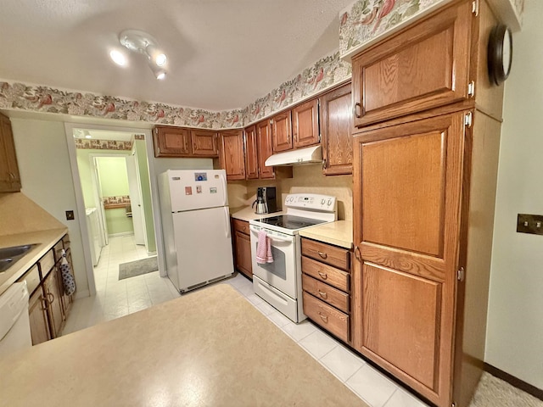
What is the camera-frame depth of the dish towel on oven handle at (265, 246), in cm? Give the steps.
Opposite edges: (260, 230), (265, 263)
Real span parallel to the image plane ≈ 34.3 cm
Span in pixels = √((265 - 260)² + (263 - 230)²) = 33 px
Focal length ≈ 230 px
Depth = focal length · real span / span in pixels = 230 · 34.3 / 33 = 239.1 cm
